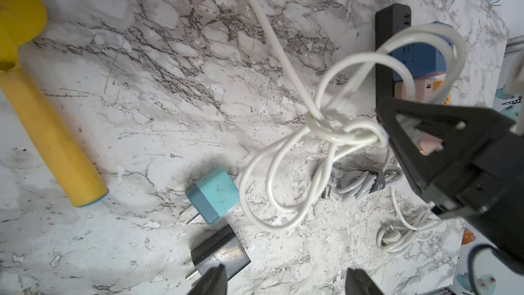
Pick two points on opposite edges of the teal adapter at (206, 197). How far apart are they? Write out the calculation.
Actual size ≈ 4.5 cm
Opposite edges: (194, 183), (221, 216)
Apparent size = √((221 − 194)² + (216 − 183)²) = 43 px
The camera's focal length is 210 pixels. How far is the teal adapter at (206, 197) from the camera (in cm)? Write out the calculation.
Depth = focal length × actual size / apparent size = 210 × 4.5 / 43 = 22.0 cm
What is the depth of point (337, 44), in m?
0.318
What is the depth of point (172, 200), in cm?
23.4
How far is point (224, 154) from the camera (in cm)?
25.5
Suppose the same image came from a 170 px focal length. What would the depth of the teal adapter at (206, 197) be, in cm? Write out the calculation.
Depth = focal length × actual size / apparent size = 170 × 4.5 / 43 = 17.8 cm
